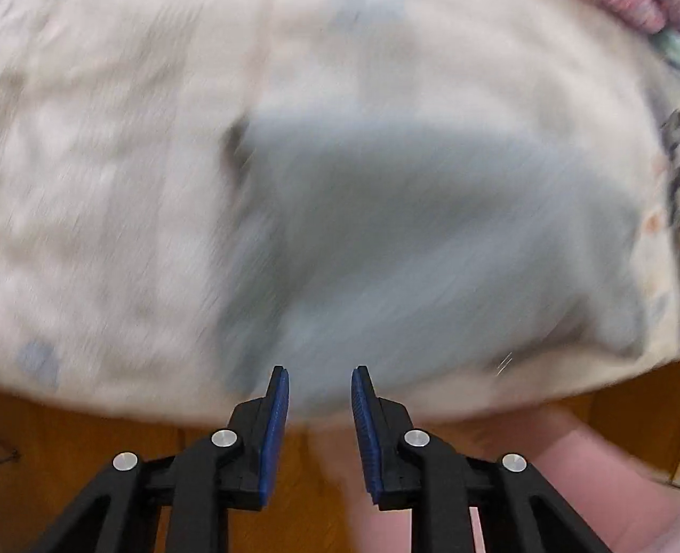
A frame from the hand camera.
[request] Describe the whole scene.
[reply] A grey piece of fabric lies on a pale sheet with faint patterns, and the view is blurred by motion. Two black gripper jaws with blue inner edges reach in from the bottom. Beyond the sheet's near edge there is a brown wooden-looking surface and something pink, with more pink at the top right corner.
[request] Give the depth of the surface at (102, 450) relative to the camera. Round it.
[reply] 0.75 metres
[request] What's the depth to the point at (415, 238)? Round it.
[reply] 0.26 metres
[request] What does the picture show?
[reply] A blurry view past two black gripper jaws shows a grey piece of fabric lying on a pale patterned sheet.
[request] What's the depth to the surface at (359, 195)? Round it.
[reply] 0.25 metres
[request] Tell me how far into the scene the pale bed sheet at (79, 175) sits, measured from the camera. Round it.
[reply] 0.21 metres
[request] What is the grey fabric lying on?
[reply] The grey fabric is on a pale patterned sheet.
